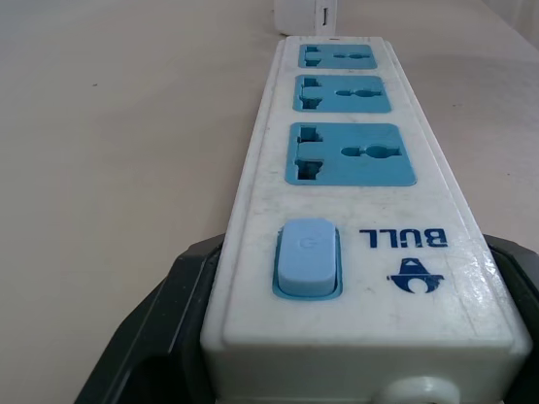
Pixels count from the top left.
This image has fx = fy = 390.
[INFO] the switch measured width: 1.1 cm
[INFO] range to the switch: 7.0 cm
